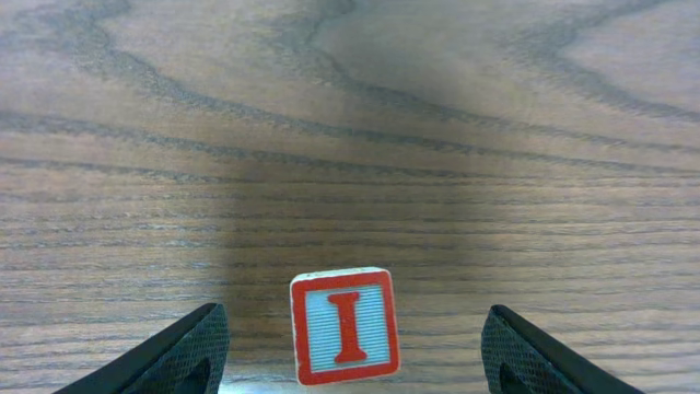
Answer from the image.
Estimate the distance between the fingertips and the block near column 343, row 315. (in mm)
5
